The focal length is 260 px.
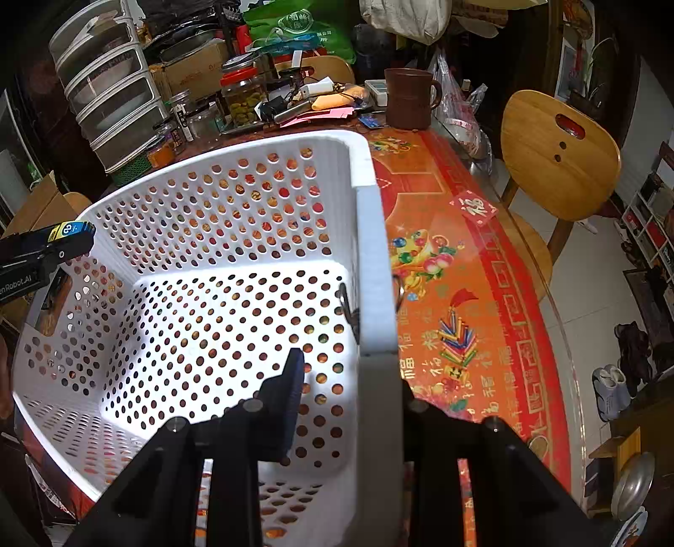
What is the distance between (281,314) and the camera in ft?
0.694

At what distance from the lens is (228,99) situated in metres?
0.423

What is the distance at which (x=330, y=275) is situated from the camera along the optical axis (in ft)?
0.734

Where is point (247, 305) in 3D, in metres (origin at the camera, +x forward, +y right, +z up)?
(0.222, -0.077, -0.014)

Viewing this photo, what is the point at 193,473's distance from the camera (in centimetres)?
5.5

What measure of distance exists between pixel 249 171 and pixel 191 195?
58 millimetres

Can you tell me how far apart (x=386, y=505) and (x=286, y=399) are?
52 millimetres

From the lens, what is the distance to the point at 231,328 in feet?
0.689

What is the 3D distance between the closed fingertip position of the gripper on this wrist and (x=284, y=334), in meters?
0.080

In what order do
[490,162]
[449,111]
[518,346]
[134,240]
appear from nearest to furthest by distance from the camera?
[518,346]
[134,240]
[449,111]
[490,162]

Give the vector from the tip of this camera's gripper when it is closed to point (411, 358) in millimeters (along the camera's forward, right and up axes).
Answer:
(58, 58, -16)

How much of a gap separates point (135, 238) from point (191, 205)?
0.306 feet

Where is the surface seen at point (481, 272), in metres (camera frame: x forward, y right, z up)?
(0.219, 0.142, 0.017)

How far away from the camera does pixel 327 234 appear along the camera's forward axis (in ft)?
0.688

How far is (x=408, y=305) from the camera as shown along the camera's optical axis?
0.211m

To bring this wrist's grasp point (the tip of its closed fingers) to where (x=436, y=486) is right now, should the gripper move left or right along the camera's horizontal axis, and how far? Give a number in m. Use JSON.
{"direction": "right", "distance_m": 0.023}

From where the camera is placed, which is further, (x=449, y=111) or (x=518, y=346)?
(x=449, y=111)

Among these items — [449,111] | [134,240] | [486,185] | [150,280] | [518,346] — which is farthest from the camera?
[449,111]

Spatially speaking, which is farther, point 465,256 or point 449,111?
point 449,111

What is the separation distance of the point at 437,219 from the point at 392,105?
0.283m

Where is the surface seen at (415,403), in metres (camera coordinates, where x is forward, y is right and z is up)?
(0.077, 0.027, -0.038)

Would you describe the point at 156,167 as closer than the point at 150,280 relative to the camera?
No

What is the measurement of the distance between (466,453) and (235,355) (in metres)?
0.180

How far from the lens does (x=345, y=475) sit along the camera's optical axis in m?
0.135

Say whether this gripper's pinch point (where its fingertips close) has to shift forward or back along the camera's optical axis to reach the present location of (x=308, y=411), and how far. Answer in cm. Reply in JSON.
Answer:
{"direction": "forward", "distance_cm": 3.6}

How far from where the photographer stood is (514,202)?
1.187m

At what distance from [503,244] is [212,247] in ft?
0.975
